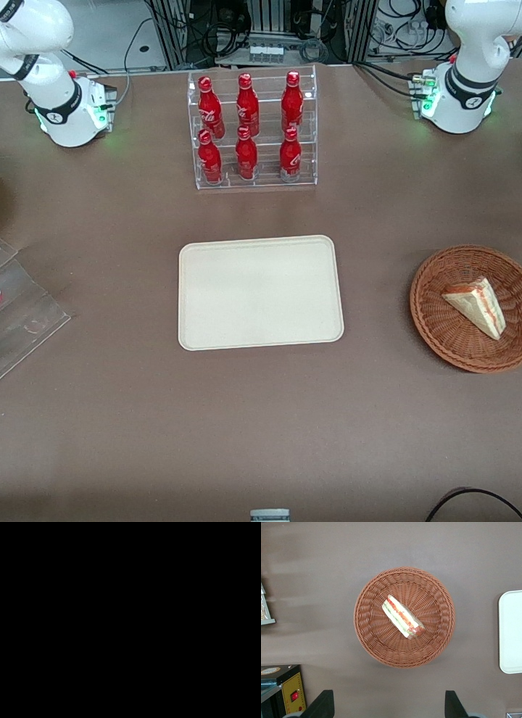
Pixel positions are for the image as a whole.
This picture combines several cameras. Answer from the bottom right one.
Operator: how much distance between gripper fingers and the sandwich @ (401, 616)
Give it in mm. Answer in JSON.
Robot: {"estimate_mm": 349}
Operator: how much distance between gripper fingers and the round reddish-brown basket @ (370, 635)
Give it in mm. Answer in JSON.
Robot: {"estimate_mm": 438}
